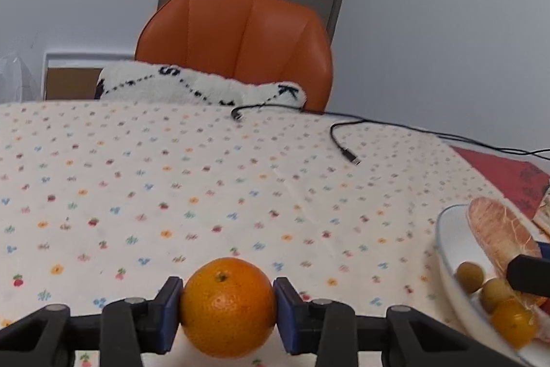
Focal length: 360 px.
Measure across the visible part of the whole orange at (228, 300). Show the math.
Actual span ≈ 4.0 cm
Edge pixels: (228, 257), (228, 358)
Span in the image = 358 - 257 = 101 px
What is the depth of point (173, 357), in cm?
16.9
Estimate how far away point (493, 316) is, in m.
0.199
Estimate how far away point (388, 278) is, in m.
0.248
